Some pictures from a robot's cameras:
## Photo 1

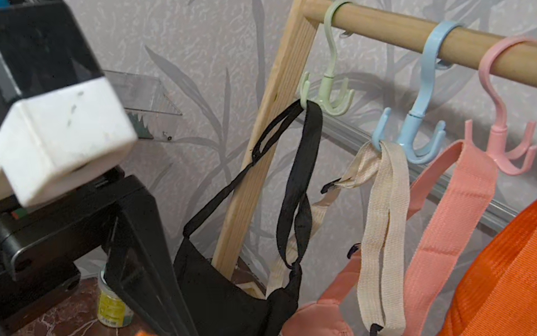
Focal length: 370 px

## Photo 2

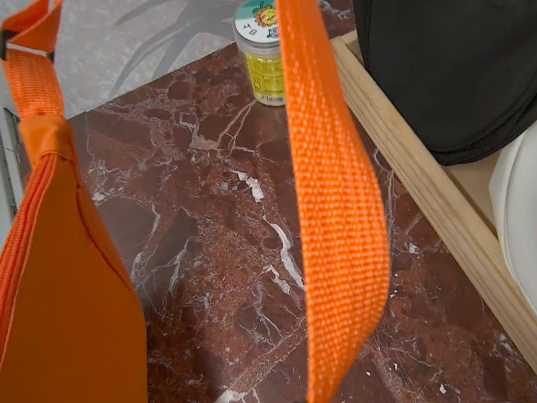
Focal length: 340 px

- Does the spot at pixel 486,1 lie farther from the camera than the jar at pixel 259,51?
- no
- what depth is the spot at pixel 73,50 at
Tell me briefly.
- About 0.498 metres.
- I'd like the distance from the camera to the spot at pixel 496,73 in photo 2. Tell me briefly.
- Depth: 0.269 metres.
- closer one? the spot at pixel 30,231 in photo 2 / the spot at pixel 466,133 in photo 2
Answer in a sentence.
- Pretty sure it's the spot at pixel 30,231 in photo 2.
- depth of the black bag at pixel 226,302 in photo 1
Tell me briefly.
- Roughly 0.641 metres from the viewpoint.
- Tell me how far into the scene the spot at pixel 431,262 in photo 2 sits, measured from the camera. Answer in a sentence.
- It's roughly 0.326 metres from the lens.
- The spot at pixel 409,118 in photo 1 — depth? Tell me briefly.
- Maybe 0.450 metres.
